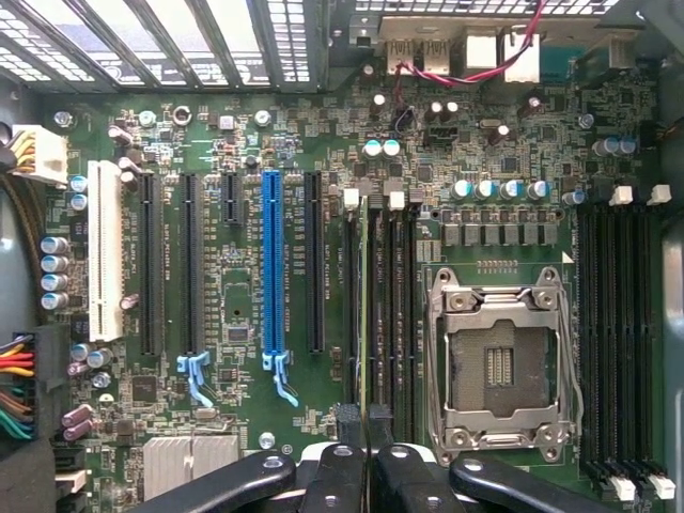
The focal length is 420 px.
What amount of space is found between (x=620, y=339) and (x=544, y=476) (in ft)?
0.273

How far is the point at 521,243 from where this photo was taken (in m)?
0.218

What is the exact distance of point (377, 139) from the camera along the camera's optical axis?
0.219 metres

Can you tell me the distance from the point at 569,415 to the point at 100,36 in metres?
0.279

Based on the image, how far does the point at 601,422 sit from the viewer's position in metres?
0.220

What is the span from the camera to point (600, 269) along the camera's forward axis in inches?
8.72

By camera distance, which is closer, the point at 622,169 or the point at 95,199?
the point at 95,199

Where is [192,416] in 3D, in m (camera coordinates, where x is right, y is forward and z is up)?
(-0.076, 0.214, -0.079)

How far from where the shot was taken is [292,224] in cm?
21.7

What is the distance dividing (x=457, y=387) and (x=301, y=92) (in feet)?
0.567

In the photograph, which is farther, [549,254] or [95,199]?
[549,254]

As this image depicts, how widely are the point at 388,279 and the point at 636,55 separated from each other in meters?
0.177

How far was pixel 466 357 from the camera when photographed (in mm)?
217

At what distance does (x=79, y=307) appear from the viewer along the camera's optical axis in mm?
211

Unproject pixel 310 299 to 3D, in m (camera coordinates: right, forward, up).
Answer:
(-0.015, 0.213, -0.019)

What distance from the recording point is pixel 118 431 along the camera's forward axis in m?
0.212
